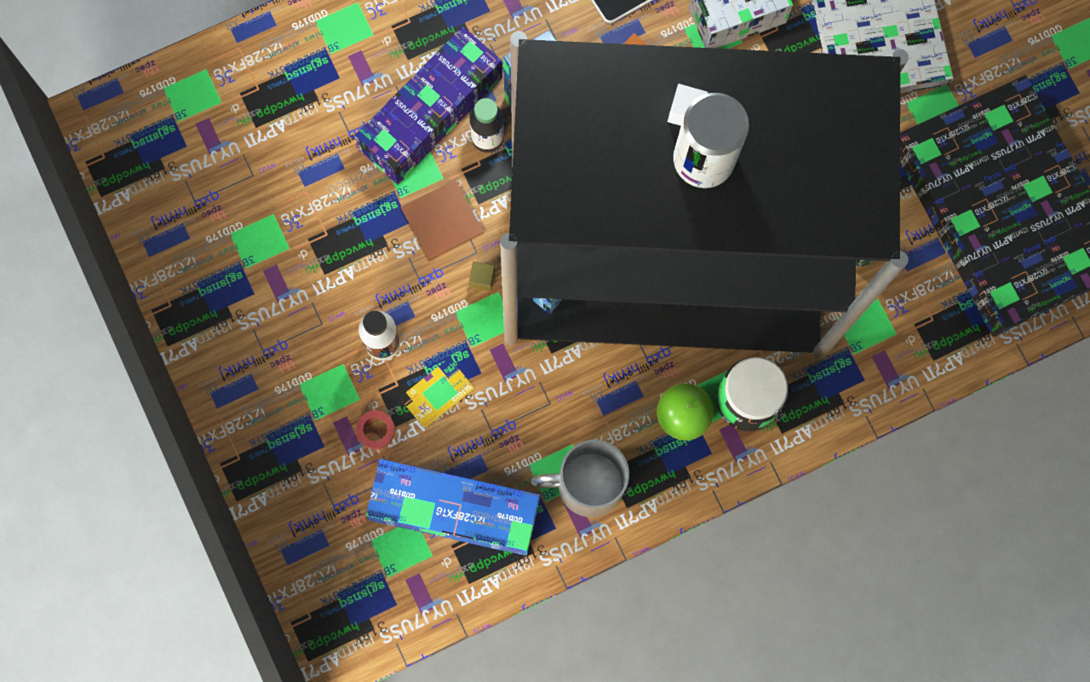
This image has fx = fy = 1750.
1. From this vantage point, how far off is the bottle at pixel 486,125?
That's 7.6 ft.
2. Quick one: depth of the point at 811,484?
I'd say 9.7 ft.
3. what depth is the can at pixel 710,140 at
Somewhere near 5.7 ft.
4. From where this photo was taken, how far away is the mug at pixel 589,478?
The depth is 7.6 ft.
5. Please estimate how far the bottle at pixel 486,125 lies from the card at pixel 437,393.
Looks like 1.2 ft.
6. How far away does the card at pixel 437,393 sit from the point where this was shot?
It's about 7.7 ft away.
7. If I'm looking through this camera, how far away is the point at 1013,219?
Roughly 7.7 ft.
8. Verify: the point at 763,507 has smaller depth from the camera than the point at 347,264. Yes or no?
No.
